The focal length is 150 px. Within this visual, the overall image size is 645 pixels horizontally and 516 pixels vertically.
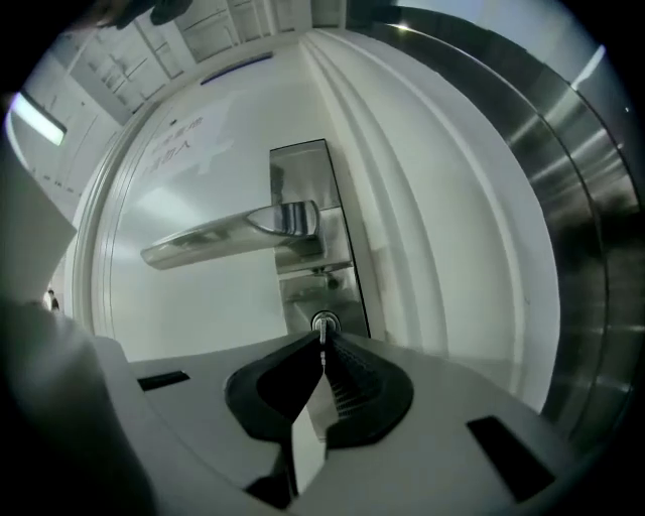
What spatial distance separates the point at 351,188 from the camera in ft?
0.431

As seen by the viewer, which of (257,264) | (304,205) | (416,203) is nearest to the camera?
(304,205)

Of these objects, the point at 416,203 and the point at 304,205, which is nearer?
the point at 304,205

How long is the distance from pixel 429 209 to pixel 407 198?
0.065 ft

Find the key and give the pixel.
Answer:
(323, 326)

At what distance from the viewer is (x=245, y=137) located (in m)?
0.157

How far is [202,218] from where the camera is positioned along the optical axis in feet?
0.466

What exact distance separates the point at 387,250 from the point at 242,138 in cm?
22.4

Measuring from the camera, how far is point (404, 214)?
0.106 m

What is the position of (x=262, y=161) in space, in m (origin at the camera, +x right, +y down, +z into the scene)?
(-0.068, -0.107, 0.146)

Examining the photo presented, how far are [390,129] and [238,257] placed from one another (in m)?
0.183

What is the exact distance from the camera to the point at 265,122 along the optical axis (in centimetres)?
15.9

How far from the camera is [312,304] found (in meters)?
0.122

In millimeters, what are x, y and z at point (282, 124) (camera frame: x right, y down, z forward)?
(-53, -170, 154)

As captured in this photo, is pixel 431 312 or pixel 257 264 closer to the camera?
pixel 431 312

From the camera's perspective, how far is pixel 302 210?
77 millimetres

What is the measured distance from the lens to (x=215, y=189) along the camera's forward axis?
0.147m

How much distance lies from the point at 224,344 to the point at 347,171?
20.2 cm
